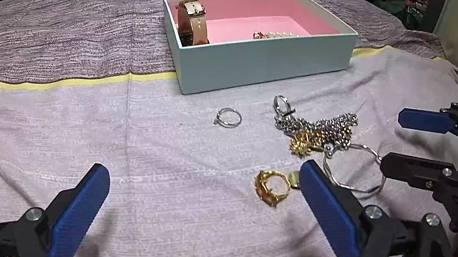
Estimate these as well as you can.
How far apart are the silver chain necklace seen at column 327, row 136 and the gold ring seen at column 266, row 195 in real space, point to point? 7.6 centimetres
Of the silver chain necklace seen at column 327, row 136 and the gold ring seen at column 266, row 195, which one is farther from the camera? the silver chain necklace
